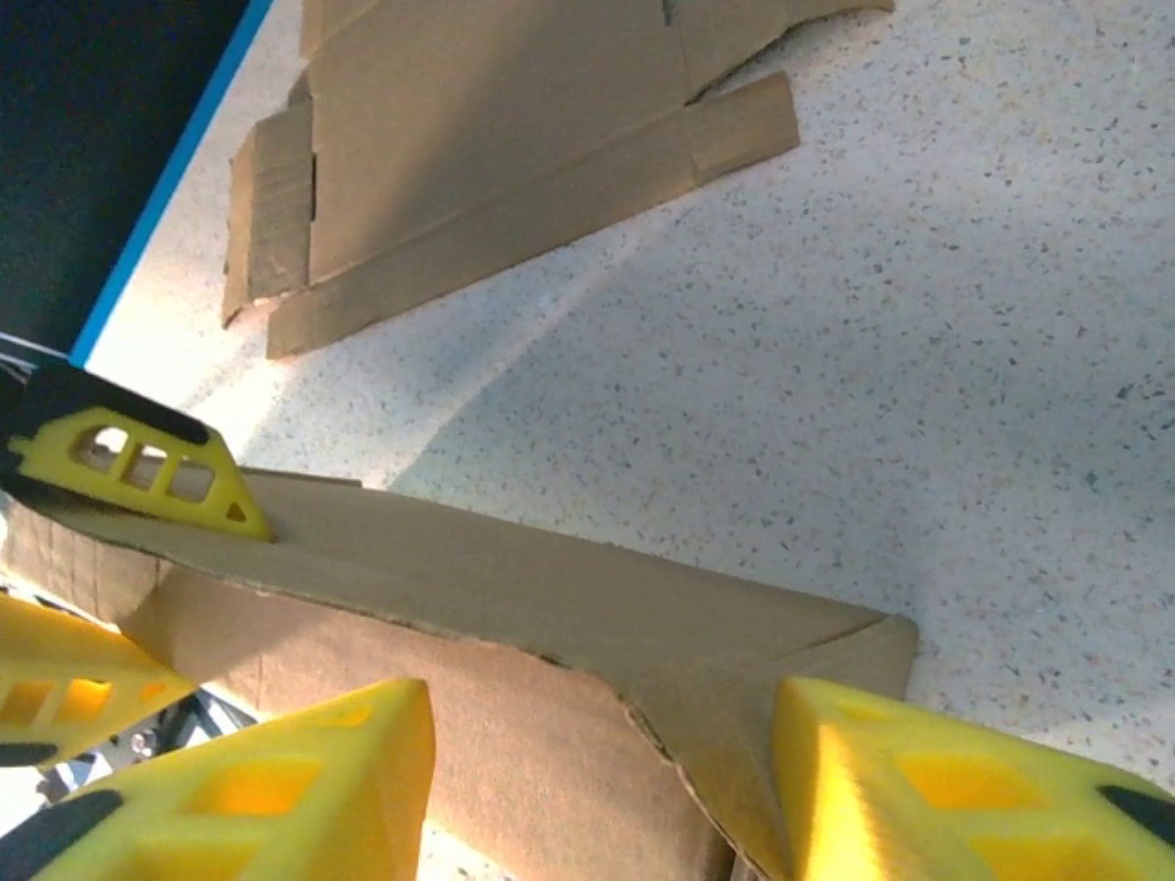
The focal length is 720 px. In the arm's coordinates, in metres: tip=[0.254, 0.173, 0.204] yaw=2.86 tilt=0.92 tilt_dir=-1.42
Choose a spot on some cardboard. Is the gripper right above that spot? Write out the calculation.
Cardboard: pixel (454, 138)
Going straight down, the gripper lands at: (639, 713)
Gap right in the picture ≈ -0.195 m
Gap up in the picture ≈ 0.329 m
Picture right, in the arm's axes = (cos(yaw), sin(yaw)) = (cos(2.86), sin(2.86)) = (-0.961, 0.278)
Picture up, in the arm's axes = (-sin(yaw), cos(yaw)) = (-0.278, -0.961)
Move = gap right * picture right + gap up * picture up = -0.195 * (-0.961, 0.278) + 0.329 * (-0.278, -0.961) = (0.096, -0.370) m
New position = tip + move = (0.254, 0.173) + (0.096, -0.370) = (0.350, -0.197) m
Distance to move = sqrt(0.096^2 + (-0.370)^2) = 0.382 m
Lined up (within 0.02 m)? 0.382 >= 0.02, so no
